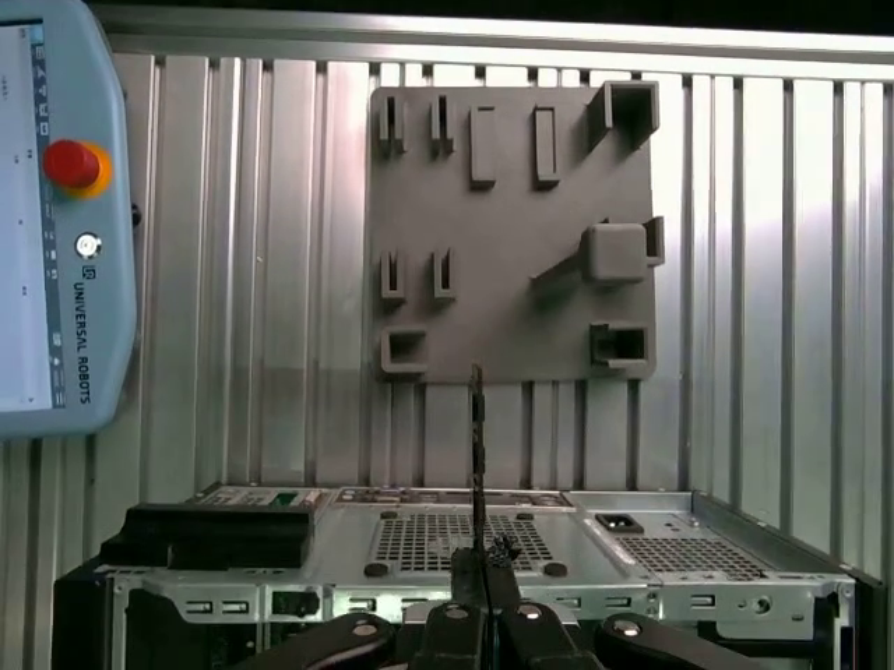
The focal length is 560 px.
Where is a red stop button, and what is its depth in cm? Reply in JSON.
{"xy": [70, 161], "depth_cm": 34.0}
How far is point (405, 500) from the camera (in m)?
0.362
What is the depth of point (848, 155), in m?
0.420
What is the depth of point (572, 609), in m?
0.233
